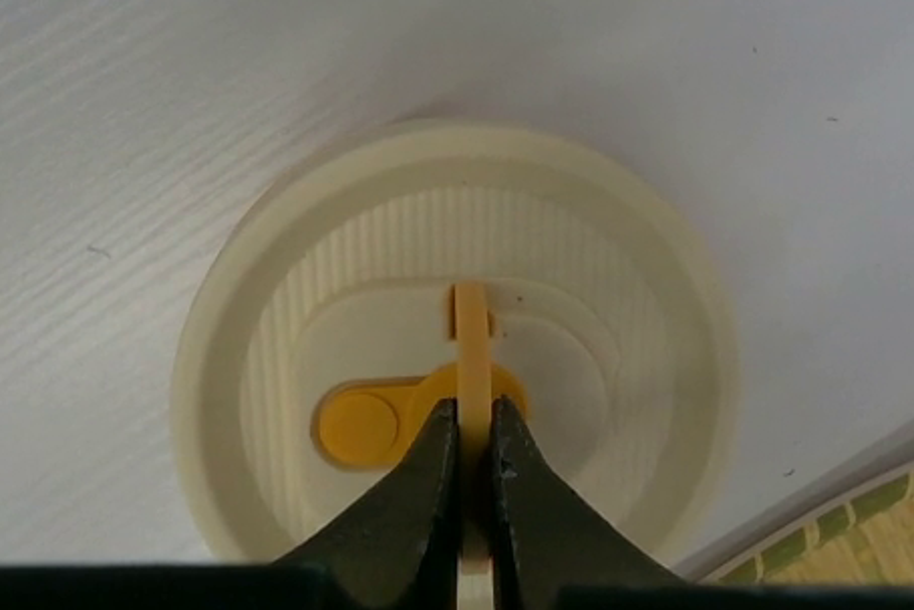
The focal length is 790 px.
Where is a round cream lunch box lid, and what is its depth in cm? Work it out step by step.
Location: (323, 294)
Edge pixels: (182, 340), (734, 343)
Apparent span = sqrt((734 - 182)^2 + (343 - 340)^2) = 552 px
Physical span: about 10.5 cm
Depth = focal length * physical span / apparent span = 790 * 10.5 / 552 = 15.0 cm
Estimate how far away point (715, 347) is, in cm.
15.4
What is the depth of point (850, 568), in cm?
24.3
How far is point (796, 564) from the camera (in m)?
0.239
